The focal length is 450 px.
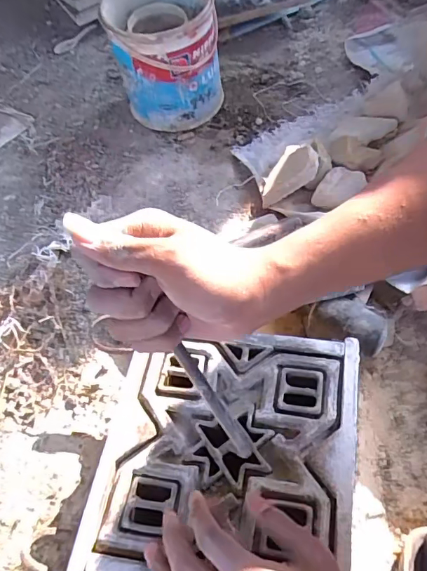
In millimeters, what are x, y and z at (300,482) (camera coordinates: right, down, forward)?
(77, 172, 394)

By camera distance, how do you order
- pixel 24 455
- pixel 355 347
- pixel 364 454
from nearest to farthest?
pixel 355 347 → pixel 364 454 → pixel 24 455

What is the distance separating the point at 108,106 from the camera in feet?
2.832

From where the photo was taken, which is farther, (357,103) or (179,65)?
(357,103)

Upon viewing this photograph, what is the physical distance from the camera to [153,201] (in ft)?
2.453

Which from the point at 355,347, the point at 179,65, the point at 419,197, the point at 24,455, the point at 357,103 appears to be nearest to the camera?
the point at 419,197

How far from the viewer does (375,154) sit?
685 millimetres

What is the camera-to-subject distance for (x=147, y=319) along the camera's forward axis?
11.24 inches

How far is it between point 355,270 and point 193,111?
0.575 metres

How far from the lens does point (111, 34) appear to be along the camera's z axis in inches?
26.48

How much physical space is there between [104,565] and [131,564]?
22 millimetres

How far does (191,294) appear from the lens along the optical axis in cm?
25.4

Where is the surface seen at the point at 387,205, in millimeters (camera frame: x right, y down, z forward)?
(117, -54, 291)

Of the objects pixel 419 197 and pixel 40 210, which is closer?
pixel 419 197

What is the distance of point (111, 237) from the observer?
0.260 metres

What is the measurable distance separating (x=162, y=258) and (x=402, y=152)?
1.904 ft

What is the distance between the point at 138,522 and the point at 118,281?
0.811 ft

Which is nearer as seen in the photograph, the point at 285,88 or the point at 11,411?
the point at 11,411

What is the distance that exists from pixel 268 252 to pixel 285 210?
41.4 cm

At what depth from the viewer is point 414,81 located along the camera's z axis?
2.565 ft

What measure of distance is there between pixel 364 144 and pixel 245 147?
20.3 cm

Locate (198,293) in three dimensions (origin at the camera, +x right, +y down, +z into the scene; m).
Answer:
(-0.007, 0.004, 0.252)

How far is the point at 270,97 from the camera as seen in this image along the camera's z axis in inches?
32.73
